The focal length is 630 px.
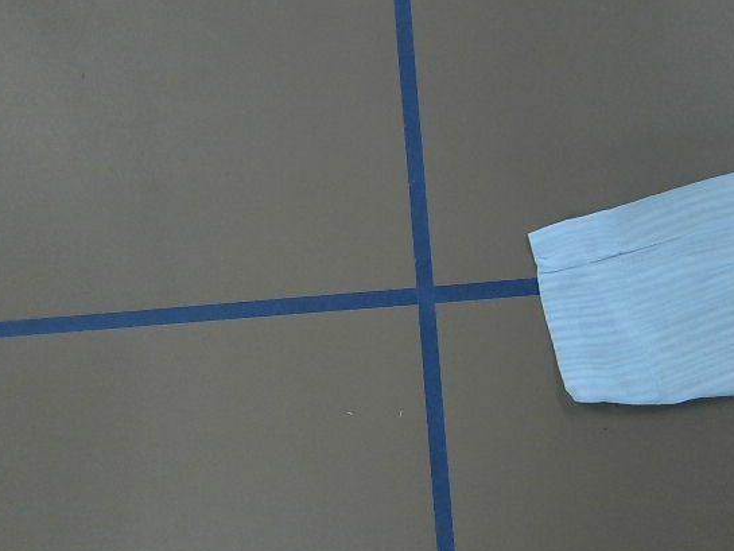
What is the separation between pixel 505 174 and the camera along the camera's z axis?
14.37 inches

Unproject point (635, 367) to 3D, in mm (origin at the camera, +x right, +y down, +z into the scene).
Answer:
(147, 50, 343)

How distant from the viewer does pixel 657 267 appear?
348mm

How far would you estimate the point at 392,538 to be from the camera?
13.94 inches

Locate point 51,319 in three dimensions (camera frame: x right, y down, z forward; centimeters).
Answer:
(-19.6, 2.8, 39.1)

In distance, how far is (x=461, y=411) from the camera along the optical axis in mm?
356

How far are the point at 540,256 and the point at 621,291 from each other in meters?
0.048

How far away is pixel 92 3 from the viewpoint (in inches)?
16.05

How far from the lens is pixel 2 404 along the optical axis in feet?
1.281

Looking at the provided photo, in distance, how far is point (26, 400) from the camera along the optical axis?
38.9 centimetres

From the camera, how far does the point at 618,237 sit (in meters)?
0.353

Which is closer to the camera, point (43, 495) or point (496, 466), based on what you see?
point (496, 466)

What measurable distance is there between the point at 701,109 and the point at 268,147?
25.2cm

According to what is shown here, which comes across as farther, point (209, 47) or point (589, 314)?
point (209, 47)

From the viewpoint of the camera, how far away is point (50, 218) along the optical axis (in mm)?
397

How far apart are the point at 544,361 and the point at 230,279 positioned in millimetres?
190

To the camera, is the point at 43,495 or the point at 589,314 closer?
the point at 589,314

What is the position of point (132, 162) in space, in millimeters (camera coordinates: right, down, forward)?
(-147, -71, 394)

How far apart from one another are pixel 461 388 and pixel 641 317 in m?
0.107

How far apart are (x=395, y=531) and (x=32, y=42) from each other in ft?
1.254

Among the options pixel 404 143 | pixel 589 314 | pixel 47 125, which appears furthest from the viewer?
pixel 47 125

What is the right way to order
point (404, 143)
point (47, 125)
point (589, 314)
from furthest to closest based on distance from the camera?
point (47, 125) → point (404, 143) → point (589, 314)

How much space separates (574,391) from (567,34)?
0.207 m
